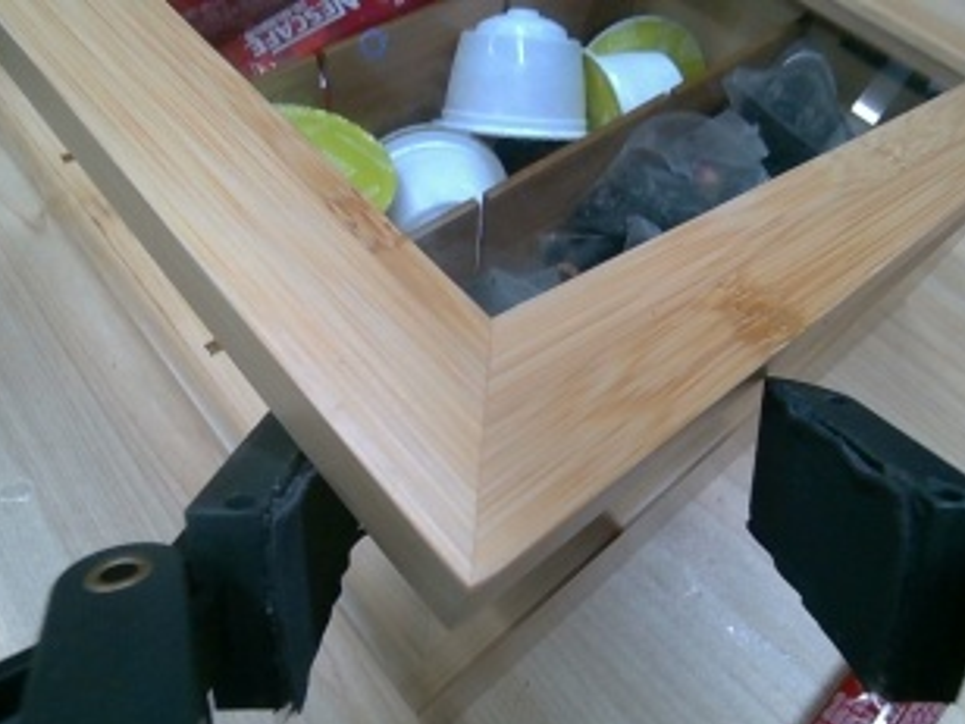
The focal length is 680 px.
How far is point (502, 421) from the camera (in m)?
0.08
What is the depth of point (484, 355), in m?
0.08
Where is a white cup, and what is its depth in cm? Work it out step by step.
Location: (518, 79)
Opposite edges: (452, 75), (581, 75)
Size in pixels = 581 - 452 = 129 px
True size ≈ 3.9 cm
Depth = focal length × true size / size in pixels = 680 × 3.9 / 129 = 20.6 cm
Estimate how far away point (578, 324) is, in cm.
8.8
